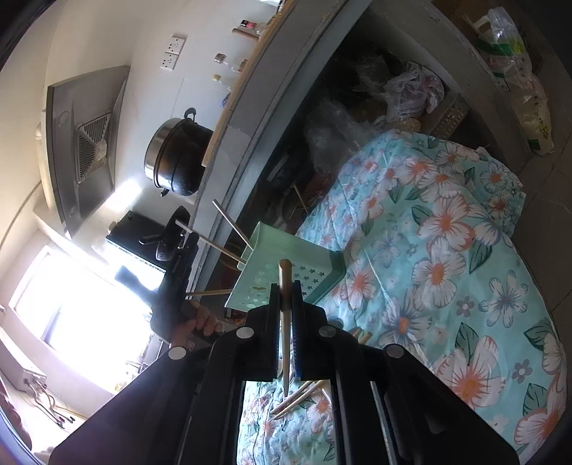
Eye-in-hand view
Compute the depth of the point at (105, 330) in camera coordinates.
Along the camera's viewing axis, the point at (105, 330) is 1280 millimetres out.
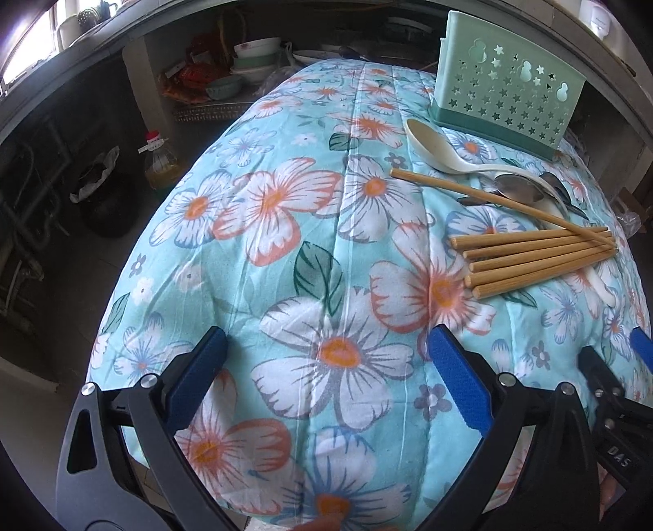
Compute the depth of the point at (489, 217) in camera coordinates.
Along the camera's viewing axis, the point at (489, 217) is 143 millimetres out.
